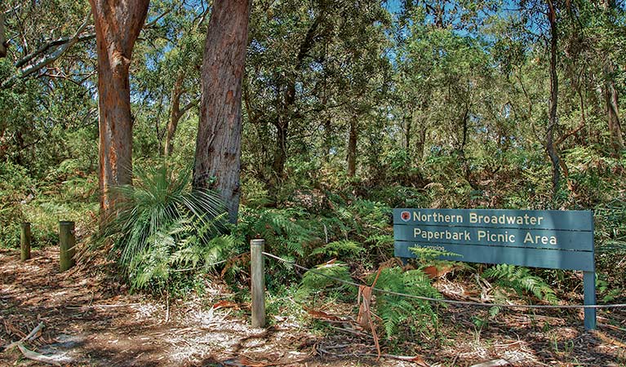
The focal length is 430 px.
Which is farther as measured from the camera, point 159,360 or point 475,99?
point 475,99

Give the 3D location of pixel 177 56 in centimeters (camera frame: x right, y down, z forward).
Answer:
(-398, -373, 1270)

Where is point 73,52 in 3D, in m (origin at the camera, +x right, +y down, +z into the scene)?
(-8.21, -4.50, 14.83)

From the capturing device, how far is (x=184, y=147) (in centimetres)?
1712

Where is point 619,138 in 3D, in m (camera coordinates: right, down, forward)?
(7.63, -1.13, 10.73)

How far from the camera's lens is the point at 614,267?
5.64 m

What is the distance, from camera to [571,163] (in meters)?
8.73

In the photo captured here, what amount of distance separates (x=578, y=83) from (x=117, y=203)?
30.5 ft

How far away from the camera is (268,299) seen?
497 cm

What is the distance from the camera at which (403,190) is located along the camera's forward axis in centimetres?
906

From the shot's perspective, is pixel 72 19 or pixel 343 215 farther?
pixel 72 19

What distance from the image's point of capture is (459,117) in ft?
34.0

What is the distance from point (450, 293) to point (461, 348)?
167 centimetres

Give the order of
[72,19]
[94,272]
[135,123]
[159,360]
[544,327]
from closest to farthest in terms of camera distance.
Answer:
[159,360]
[544,327]
[94,272]
[72,19]
[135,123]

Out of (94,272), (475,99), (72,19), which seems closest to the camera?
(94,272)

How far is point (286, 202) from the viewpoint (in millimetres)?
8805

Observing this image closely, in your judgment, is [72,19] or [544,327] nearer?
[544,327]

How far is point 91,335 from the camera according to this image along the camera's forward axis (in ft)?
13.4

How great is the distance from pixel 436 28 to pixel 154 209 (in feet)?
29.1

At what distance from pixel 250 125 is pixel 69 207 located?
168 inches

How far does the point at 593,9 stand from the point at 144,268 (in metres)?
8.97

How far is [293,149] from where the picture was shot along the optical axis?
10.4m

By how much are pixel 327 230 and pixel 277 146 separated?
4021 millimetres
